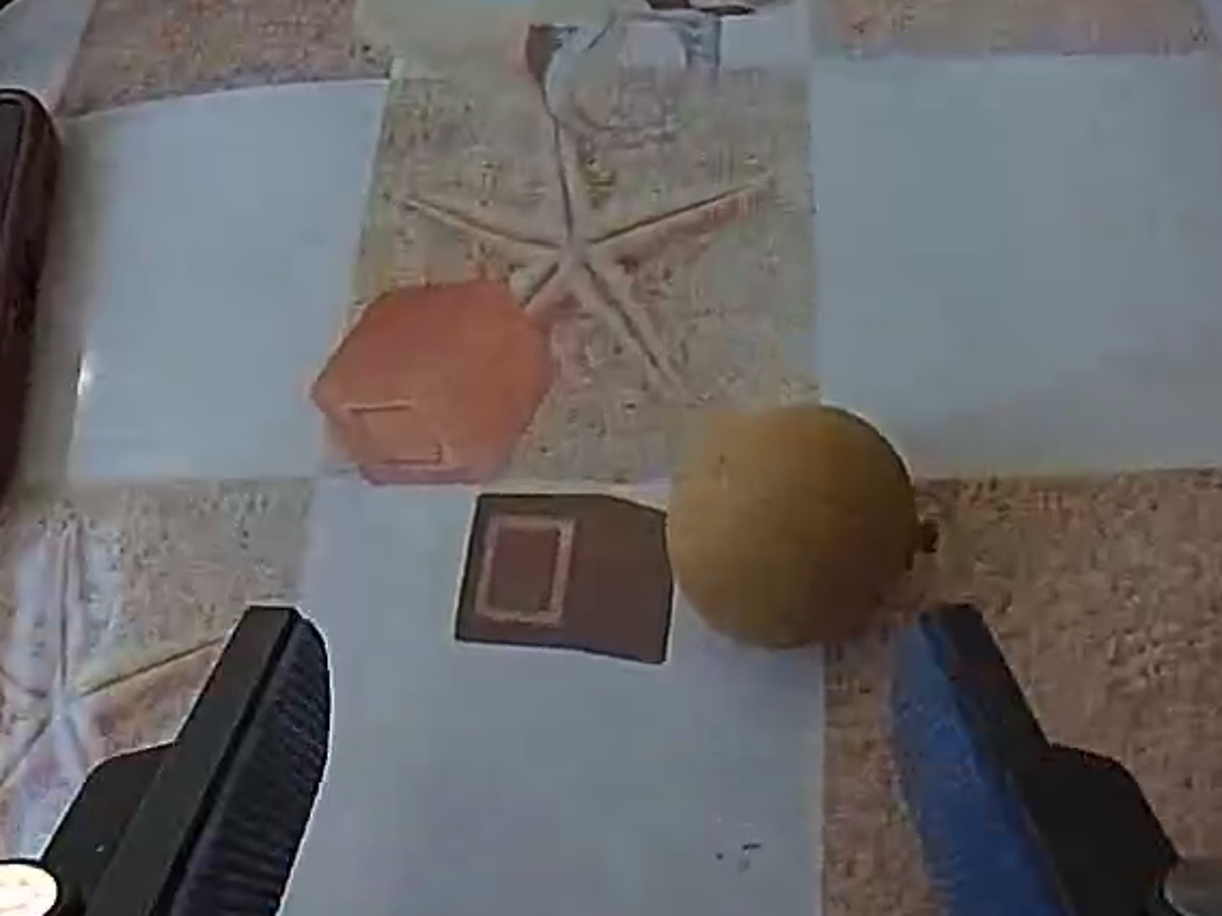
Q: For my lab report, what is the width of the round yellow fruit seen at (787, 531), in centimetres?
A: Roughly 2.6cm
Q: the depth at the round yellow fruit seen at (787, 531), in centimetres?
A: Roughly 13.1cm
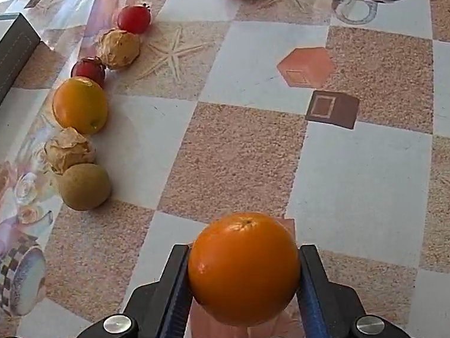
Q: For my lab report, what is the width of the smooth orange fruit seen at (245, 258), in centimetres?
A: Roughly 3.3cm
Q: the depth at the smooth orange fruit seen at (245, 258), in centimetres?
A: Roughly 9.9cm
